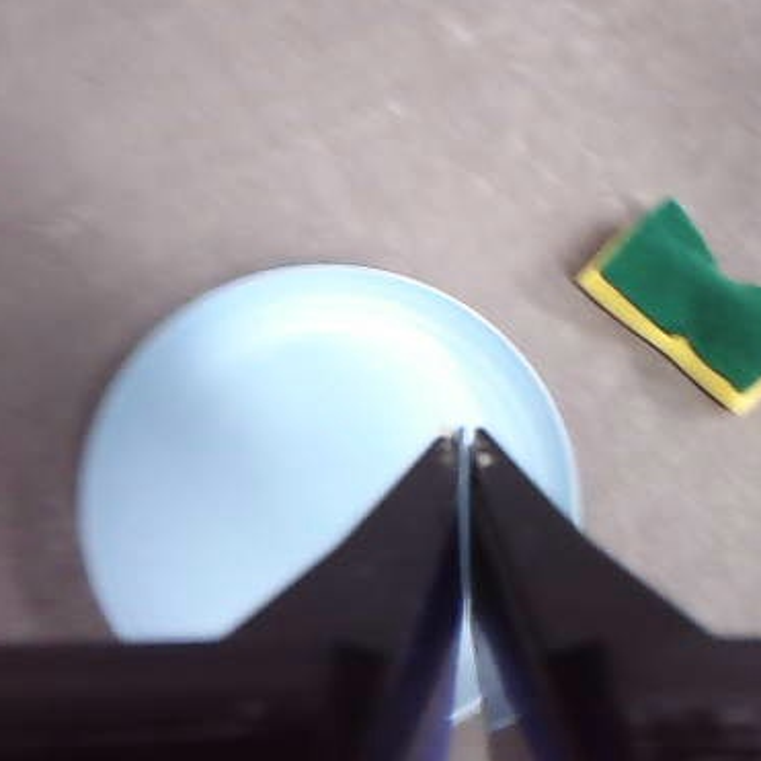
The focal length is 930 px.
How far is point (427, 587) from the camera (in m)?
0.089
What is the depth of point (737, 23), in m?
0.625
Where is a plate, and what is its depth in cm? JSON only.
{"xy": [269, 413], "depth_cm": 41.4}
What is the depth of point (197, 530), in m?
0.385
